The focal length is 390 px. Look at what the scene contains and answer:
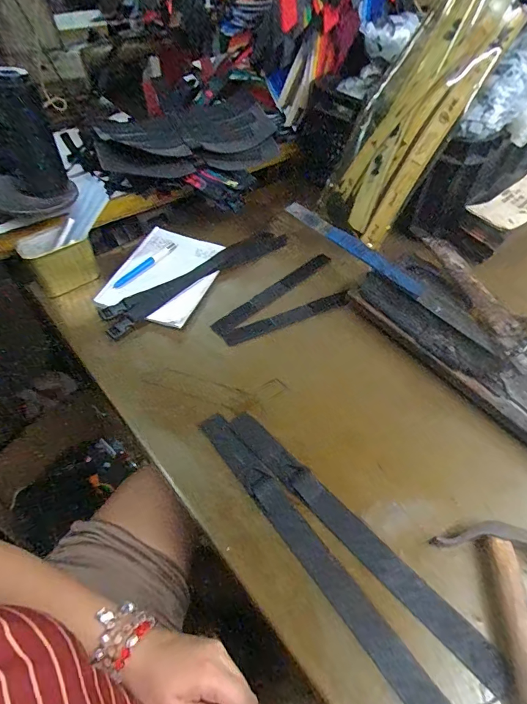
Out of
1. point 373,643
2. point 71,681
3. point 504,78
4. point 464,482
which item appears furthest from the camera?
point 504,78

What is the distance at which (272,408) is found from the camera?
52.2 centimetres

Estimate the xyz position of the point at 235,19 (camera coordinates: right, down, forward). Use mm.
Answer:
(-55, -655, 768)

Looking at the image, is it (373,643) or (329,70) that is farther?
(329,70)

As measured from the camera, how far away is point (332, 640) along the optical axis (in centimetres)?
36.4

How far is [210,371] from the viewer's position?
1.811 feet

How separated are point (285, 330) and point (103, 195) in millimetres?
436

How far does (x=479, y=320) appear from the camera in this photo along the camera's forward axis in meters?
0.511

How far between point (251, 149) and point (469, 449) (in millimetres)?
681

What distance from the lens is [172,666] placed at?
1.027 ft

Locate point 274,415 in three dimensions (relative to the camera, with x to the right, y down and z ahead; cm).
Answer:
(1.4, 8.4, 51.7)

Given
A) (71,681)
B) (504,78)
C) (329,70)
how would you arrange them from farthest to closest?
(329,70) > (504,78) > (71,681)

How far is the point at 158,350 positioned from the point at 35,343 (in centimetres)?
16.5

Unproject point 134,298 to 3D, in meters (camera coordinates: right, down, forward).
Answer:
(-0.203, -0.084, 0.611)

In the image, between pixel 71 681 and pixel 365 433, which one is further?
pixel 365 433

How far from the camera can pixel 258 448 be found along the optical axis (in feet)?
1.600

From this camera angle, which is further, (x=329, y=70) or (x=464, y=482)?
(x=329, y=70)

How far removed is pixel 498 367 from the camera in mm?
492

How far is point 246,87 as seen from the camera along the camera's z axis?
79.1 centimetres

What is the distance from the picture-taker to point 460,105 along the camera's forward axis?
1.815 feet

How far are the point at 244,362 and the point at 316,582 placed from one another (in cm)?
28.8

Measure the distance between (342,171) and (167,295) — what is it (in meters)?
0.387

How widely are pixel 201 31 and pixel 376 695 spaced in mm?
1998
